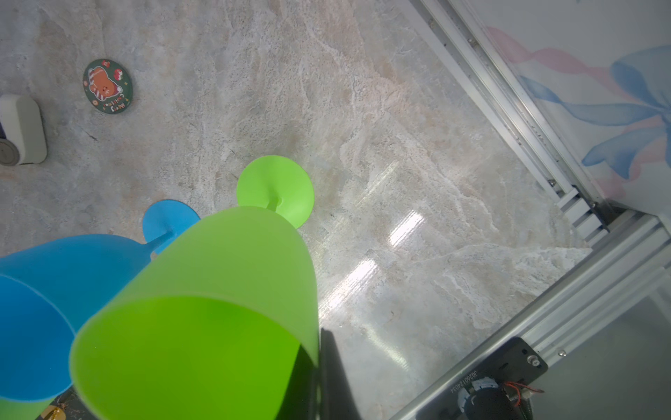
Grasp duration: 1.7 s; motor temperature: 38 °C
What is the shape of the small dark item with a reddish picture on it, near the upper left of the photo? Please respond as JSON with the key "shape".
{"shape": "circle"}
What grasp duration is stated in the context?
The stated grasp duration is 1.7 s.
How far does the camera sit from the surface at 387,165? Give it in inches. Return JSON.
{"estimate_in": 10.8}
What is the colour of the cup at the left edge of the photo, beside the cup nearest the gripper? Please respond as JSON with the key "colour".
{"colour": "blue"}
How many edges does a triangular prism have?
Nine edges
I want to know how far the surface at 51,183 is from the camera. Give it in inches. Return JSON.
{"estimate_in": 10.8}
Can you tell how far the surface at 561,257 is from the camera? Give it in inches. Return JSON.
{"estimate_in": 12.0}
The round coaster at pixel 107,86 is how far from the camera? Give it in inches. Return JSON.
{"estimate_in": 9.5}
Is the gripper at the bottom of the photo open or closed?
Closed or nearly closed
